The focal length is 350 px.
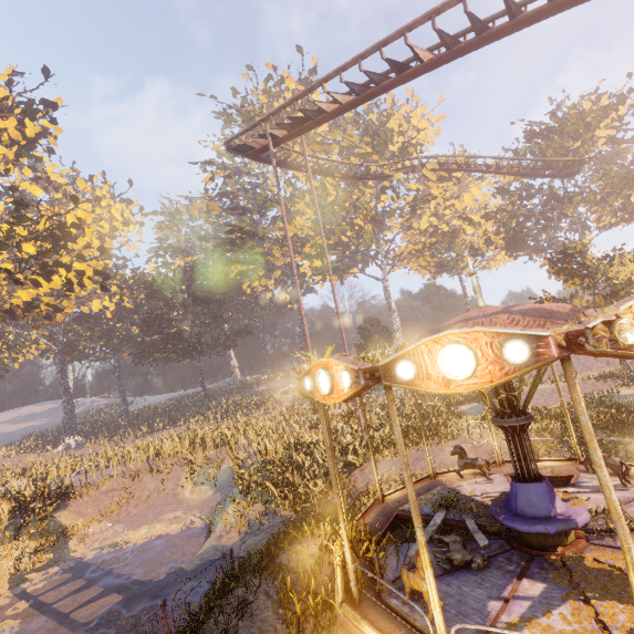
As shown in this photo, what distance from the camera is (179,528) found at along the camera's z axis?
15.2 metres

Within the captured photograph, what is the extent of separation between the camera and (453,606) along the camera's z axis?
5.33m

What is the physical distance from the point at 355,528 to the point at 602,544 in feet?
14.6

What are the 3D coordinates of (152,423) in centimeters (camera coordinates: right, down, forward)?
(-2008, 1289, 4359)

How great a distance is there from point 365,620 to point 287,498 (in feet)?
28.5

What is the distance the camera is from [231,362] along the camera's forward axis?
66850 millimetres

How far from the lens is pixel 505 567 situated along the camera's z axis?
235 inches

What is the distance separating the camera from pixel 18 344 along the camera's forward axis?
136ft

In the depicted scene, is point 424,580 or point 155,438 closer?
point 424,580

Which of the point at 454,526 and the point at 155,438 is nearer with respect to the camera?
the point at 454,526

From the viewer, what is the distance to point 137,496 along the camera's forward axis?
18.7m

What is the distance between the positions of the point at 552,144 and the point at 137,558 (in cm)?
4006

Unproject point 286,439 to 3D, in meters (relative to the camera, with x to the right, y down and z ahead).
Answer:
(-1.51, 6.03, 17.60)

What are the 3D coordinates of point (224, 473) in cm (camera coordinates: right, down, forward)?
(-483, 811, 1868)

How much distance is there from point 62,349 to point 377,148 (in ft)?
153

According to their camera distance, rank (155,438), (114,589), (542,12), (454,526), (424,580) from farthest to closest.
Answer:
(155,438) > (114,589) > (542,12) > (454,526) > (424,580)

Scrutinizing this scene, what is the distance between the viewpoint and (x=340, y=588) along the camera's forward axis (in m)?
6.01

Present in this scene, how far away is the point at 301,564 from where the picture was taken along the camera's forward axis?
8.31m

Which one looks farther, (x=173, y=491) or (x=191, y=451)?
(x=191, y=451)

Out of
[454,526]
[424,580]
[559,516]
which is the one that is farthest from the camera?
[454,526]

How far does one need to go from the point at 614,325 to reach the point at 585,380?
2133 cm

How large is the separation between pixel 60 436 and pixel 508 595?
56.6 m

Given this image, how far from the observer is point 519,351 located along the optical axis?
345 centimetres
